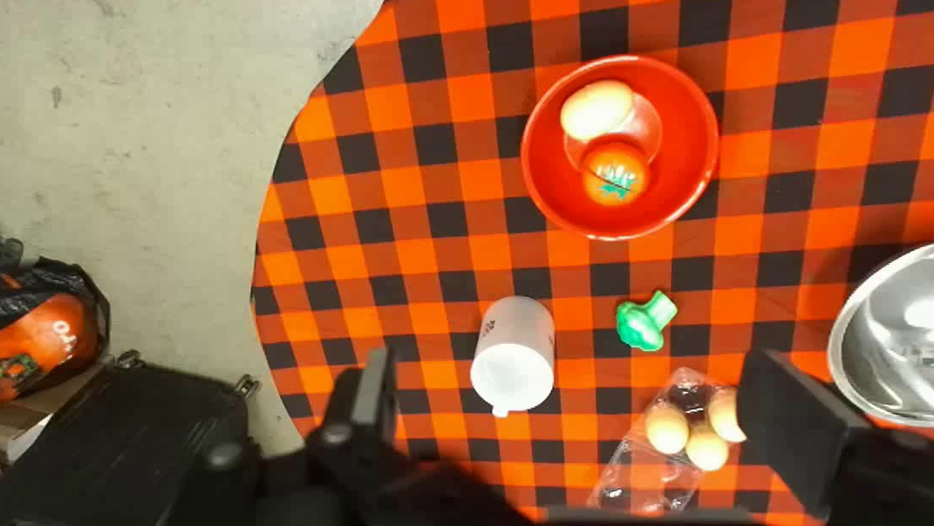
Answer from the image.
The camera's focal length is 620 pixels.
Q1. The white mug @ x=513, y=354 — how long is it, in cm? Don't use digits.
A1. Thirteen centimetres.

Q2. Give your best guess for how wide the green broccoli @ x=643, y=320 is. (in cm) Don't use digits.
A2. Five centimetres.

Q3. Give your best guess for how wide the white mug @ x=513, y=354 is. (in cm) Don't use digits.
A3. Eight centimetres.

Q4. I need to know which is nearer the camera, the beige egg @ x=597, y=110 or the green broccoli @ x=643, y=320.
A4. The beige egg.

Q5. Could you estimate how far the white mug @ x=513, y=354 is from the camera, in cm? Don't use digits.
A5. Sixty-two centimetres.

